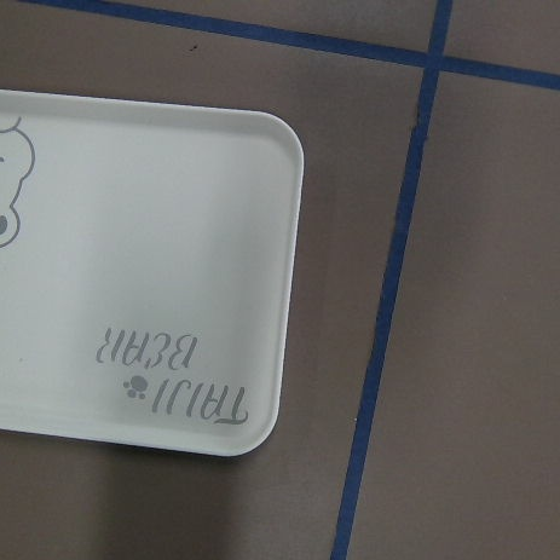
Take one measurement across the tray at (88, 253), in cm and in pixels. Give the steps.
Real size ≈ 22.5 cm
Edge pixels: (66, 435), (95, 98)
Size in the image = √((95 − 66)² + (435 − 98)²) = 338 px
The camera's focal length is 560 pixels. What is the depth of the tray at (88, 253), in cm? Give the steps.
Depth = focal length × real size ÷ size in the image = 560 × 22.5 ÷ 338 = 37.3 cm
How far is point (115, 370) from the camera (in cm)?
37.1
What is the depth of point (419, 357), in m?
0.364
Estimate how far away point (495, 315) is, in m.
0.363
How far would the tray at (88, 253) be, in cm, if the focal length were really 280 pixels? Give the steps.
Depth = focal length × real size ÷ size in the image = 280 × 22.5 ÷ 338 = 18.6 cm
